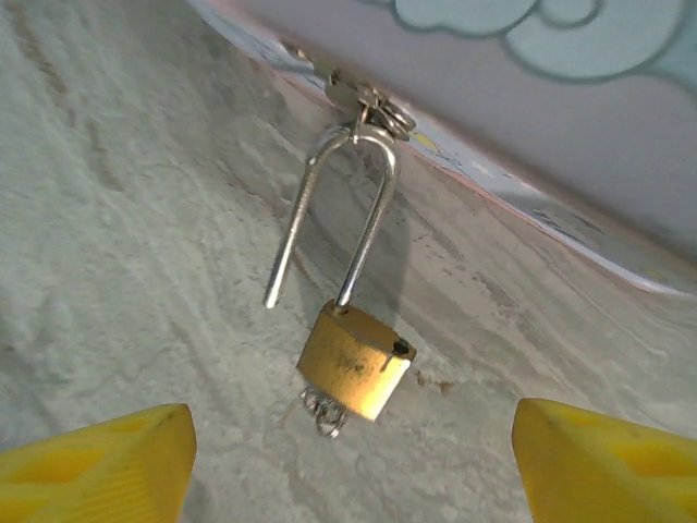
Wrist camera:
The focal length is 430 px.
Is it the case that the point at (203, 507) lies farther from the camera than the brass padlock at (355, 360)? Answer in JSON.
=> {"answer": true}
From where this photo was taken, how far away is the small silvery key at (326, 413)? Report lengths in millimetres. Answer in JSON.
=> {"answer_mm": 142}
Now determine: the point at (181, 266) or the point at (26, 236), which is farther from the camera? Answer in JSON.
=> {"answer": "point at (26, 236)"}
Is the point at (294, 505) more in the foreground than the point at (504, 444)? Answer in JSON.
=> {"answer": false}
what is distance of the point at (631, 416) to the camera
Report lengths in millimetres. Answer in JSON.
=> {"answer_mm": 114}
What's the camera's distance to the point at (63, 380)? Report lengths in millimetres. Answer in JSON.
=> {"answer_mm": 182}
